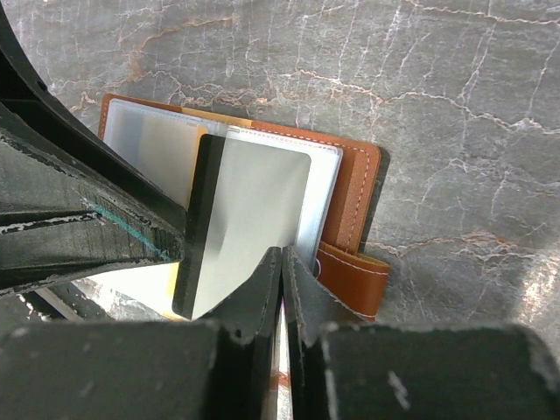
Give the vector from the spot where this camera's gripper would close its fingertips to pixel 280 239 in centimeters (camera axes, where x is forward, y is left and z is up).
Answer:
(0.5, 0.1, 0.6)

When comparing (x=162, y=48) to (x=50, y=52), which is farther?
(x=50, y=52)

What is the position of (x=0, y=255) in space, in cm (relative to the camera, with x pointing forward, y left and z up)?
(13.7, 10.1, -1.6)

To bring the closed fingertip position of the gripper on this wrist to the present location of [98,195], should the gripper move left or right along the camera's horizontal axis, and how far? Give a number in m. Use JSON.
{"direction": "left", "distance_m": 0.067}

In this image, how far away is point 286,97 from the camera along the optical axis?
162mm

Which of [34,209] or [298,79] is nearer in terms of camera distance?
[34,209]

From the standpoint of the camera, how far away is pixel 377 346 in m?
0.031

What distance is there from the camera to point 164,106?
19.2 centimetres

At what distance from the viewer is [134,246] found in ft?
0.487

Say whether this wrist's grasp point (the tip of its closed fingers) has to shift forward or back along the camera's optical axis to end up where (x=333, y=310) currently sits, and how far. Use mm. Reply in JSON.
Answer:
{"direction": "back", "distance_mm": 66}

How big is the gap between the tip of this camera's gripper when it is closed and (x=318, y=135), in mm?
50

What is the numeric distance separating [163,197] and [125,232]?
3.0 centimetres

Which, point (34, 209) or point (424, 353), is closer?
point (424, 353)

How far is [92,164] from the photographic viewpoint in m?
0.159

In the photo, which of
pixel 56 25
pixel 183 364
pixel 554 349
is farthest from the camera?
pixel 56 25

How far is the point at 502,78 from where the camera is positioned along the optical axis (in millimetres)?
122

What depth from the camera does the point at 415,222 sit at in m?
0.136

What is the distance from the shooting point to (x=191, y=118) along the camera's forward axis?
17.4cm

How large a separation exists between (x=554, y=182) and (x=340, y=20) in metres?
0.097

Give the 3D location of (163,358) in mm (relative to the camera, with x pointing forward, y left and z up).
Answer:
(31, 10, -12)

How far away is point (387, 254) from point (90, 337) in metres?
0.122

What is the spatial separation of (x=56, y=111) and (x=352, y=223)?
12.6 centimetres

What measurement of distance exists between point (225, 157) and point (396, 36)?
8.3cm

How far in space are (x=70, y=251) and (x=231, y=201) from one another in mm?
65

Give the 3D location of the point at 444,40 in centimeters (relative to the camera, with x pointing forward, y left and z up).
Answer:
(13.1, -5.8, 6.0)

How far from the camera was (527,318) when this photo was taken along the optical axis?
0.390 feet

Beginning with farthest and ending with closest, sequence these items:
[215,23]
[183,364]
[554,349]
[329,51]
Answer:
[215,23]
[329,51]
[554,349]
[183,364]
